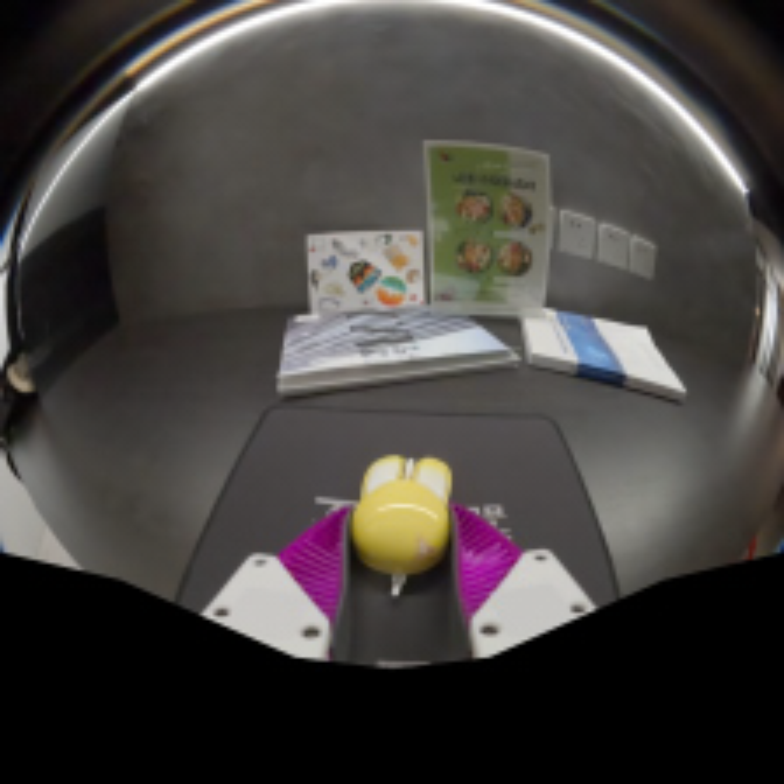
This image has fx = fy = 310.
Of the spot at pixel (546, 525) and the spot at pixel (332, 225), the spot at pixel (546, 525) is lower.
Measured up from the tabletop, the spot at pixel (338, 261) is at 3.7 in.
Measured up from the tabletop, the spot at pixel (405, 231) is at 5.8 in.
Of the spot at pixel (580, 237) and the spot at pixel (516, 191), the spot at pixel (580, 237) is lower.
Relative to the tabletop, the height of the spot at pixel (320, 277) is 2.8 in.
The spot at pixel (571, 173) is 12.8 in above the tabletop.
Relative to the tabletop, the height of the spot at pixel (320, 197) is 8.6 in.
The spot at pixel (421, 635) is 0.0 in above the tabletop.
